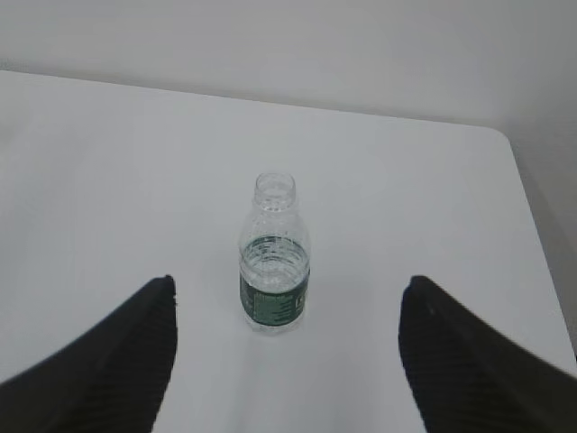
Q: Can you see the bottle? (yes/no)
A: yes
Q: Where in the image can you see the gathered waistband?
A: not in view
